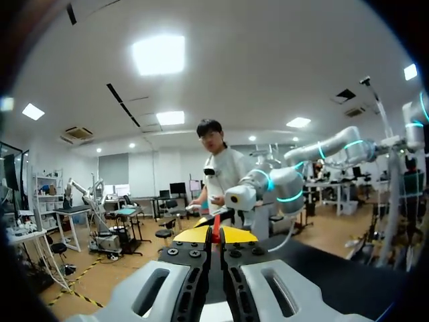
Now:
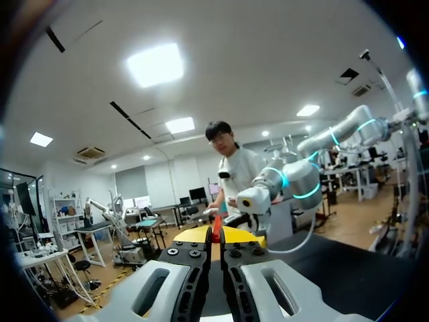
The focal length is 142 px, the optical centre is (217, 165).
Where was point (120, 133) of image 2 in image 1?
[111, 117]
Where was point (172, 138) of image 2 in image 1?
[160, 129]
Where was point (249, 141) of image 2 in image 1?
[235, 144]
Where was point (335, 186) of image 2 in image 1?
[315, 199]
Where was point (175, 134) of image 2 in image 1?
[164, 126]
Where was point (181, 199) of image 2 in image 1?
[160, 192]
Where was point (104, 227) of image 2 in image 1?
[83, 211]
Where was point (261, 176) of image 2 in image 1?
[249, 176]
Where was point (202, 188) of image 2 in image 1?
[183, 184]
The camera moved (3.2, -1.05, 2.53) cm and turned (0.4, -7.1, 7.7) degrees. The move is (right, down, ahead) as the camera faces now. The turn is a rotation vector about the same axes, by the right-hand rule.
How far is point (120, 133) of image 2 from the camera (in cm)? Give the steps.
Match in image 1: (111, 117)
Lens distortion: too large to triangulate
Estimated depth ≈ 248.4 cm
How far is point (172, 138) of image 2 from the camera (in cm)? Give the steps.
Match in image 1: (160, 129)
Lens distortion: too large to triangulate
Estimated depth ≈ 371.9 cm
